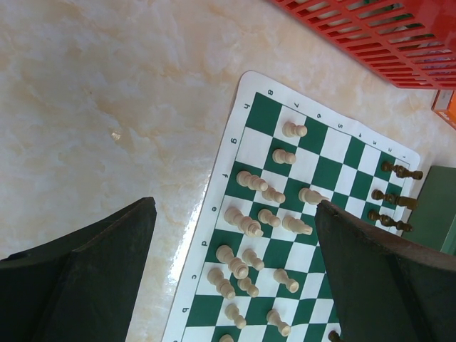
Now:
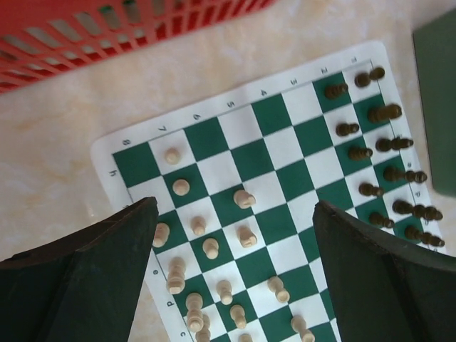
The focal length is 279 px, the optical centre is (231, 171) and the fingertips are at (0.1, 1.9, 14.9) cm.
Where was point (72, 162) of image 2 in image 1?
[224, 70]
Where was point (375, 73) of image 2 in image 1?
[412, 173]
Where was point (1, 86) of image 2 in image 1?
out of view
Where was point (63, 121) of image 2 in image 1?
[242, 35]
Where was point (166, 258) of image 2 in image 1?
[229, 202]
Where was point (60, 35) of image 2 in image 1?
out of view
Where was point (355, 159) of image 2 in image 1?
[370, 218]
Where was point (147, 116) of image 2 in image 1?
[293, 87]
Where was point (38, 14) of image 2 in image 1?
out of view
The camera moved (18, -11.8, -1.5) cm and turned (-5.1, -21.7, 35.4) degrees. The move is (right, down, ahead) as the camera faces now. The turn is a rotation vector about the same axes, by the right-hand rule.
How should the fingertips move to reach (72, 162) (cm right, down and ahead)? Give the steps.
Same point in image 1: (224, 70)
Lens distortion: small
Corrected for the turn = (224, 70) rotated by (5.1, 21.7, -35.4) degrees = (258, 32)
Shift in x = 258 - 72 = 186 px
Pixels from centre = 258 - 231 = 27 px
Depth = (focal length × move right - pixels from centre × move ahead) / shift = (279 × 18 - 27 × (-1.5)) / 186 = (5022 - (-40.5)) / 186 = 5062.5 / 186 = 27.2 cm
Right of the camera ≈ -15.7 cm
Down from the camera ≈ -0.9 cm
Offset = (right, down, depth) - fingertips = (-15.7, -0.9, 27.2) - (0.1, 1.9, 14.9) = (-15.8, -2.8, 12.3) cm
Between the fingers? no
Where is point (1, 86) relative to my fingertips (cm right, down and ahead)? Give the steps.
Same point in image 1: out of view, so can't triangulate
Estimated depth ≈ 23.4 cm
Right of the camera ≈ -19.5 cm
Down from the camera ≈ -7.2 cm
Offset = (right, down, depth) - fingertips = (-19.5, -7.2, 23.4) - (0.1, 1.9, 14.9) = (-19.6, -9.1, 8.5) cm
Between the fingers? no
